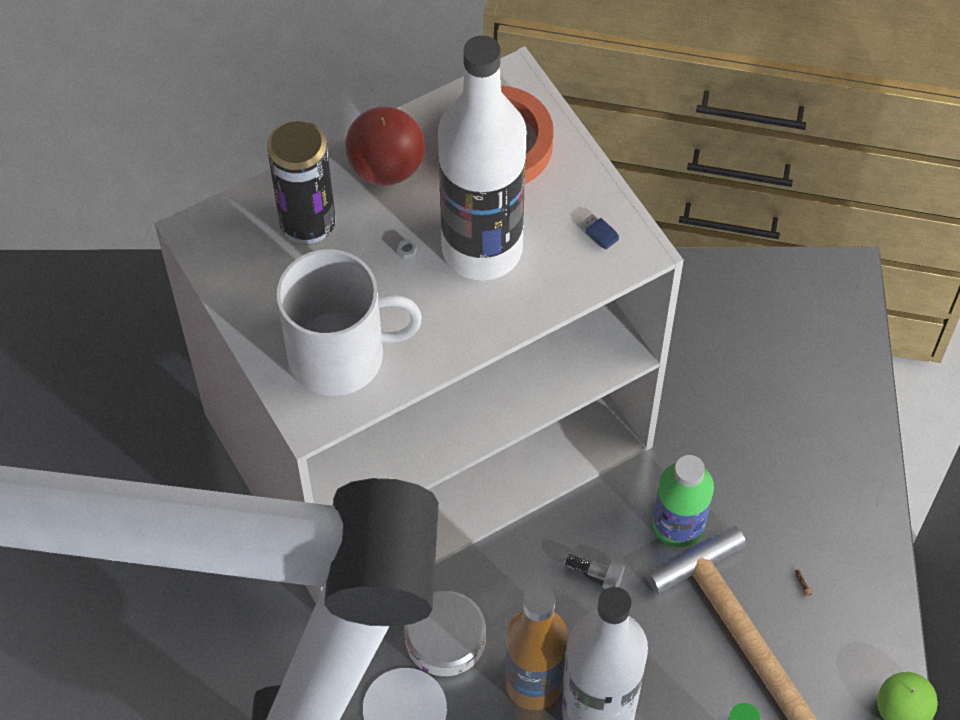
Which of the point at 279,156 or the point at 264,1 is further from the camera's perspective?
the point at 264,1

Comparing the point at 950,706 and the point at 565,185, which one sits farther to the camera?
the point at 950,706

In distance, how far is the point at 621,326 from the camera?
2.098 m

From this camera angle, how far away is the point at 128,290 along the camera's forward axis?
2356 millimetres

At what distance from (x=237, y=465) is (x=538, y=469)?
0.329 metres

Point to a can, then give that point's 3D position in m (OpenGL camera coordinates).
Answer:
(301, 181), at (-0.159, 0.159, -1.818)

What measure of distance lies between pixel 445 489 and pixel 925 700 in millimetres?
553

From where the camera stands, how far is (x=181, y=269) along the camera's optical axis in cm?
190.8

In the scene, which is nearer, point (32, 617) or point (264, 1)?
point (32, 617)

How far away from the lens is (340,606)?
1482 millimetres

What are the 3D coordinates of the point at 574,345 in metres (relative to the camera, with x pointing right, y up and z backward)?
(0.097, 0.015, -2.088)

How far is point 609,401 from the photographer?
2.277 m

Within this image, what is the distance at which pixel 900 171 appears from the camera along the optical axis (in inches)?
114.12

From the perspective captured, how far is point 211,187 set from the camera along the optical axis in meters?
3.526

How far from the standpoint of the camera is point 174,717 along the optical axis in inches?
83.15

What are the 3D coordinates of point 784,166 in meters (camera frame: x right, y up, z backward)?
(0.439, 0.279, -2.944)

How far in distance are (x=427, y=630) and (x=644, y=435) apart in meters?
0.328

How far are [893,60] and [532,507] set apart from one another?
92.9 centimetres
